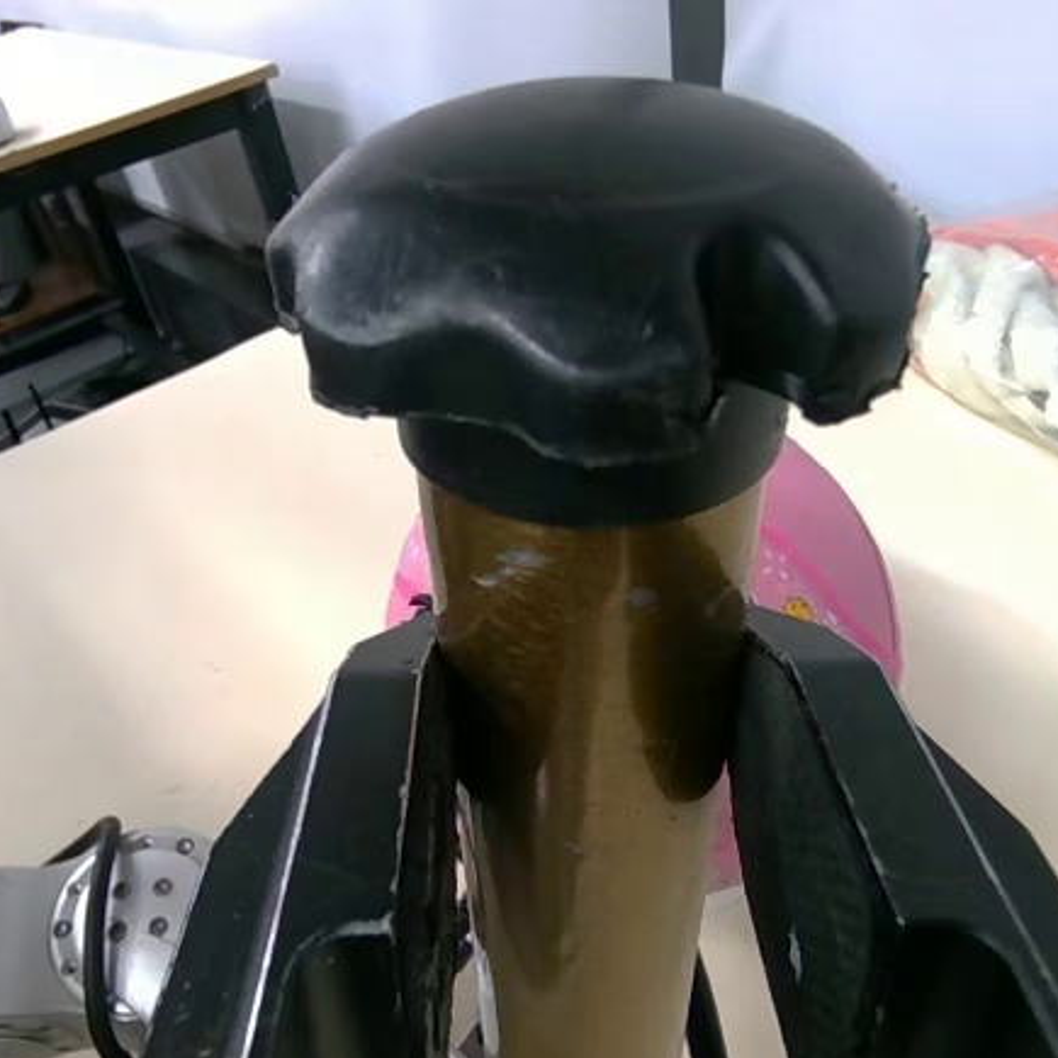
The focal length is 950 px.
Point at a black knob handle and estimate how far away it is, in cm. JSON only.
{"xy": [565, 266], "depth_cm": 5.8}
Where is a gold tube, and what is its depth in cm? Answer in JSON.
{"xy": [592, 643], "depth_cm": 7.4}
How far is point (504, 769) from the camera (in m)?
0.085
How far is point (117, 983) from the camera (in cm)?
27.4
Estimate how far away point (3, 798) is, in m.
0.447
